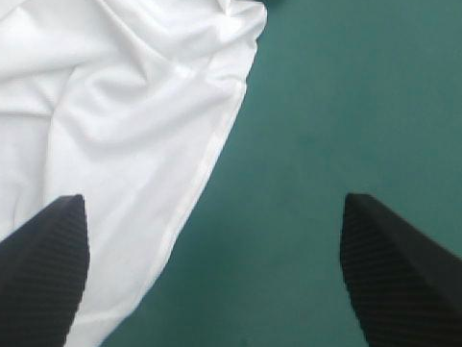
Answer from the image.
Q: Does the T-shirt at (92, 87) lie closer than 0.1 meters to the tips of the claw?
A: No.
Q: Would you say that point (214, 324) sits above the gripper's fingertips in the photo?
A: No.
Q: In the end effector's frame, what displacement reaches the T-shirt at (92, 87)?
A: Left 0.083 meters, down 0.036 meters, forward 0.217 meters.
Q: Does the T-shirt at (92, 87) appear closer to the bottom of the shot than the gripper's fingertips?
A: No.
